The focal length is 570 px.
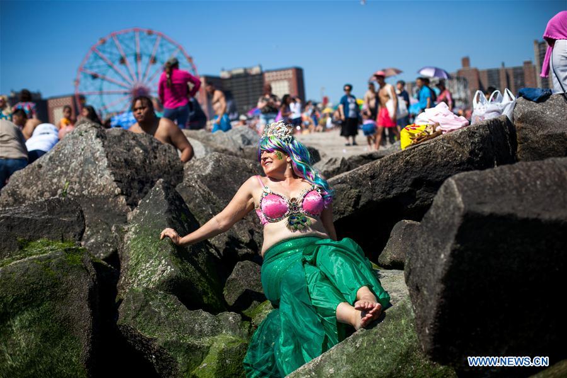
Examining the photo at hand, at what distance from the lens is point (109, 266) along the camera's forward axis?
15.9 ft

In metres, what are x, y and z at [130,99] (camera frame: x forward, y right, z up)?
(32.69, -8.80, 5.17)

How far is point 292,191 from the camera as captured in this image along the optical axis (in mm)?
4297

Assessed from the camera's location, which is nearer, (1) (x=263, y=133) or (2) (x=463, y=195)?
(2) (x=463, y=195)

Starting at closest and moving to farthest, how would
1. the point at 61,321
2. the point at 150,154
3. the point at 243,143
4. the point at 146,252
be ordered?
the point at 61,321 < the point at 146,252 < the point at 150,154 < the point at 243,143

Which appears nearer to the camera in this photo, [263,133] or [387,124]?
[263,133]

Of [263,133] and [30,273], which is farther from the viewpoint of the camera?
[263,133]

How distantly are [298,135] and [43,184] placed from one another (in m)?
18.7

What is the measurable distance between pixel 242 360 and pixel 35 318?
1.35 meters

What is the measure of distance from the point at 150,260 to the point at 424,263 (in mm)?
2408

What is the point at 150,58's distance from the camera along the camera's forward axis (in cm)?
3397

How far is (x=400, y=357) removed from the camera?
2.86m

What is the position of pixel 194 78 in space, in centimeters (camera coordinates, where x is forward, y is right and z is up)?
(1016, -160, 198)

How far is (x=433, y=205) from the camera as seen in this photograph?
8.44 ft

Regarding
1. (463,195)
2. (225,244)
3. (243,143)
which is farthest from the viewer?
(243,143)

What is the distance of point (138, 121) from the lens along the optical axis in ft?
24.0

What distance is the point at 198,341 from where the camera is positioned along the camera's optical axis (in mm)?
3775

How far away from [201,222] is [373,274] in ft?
7.69

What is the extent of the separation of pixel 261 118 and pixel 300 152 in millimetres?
9394

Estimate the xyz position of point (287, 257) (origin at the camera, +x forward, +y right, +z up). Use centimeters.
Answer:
(396, 3, -48)

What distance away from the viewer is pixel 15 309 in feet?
11.7

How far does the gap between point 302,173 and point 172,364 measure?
1.70m

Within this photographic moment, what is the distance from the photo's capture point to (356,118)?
14125 millimetres
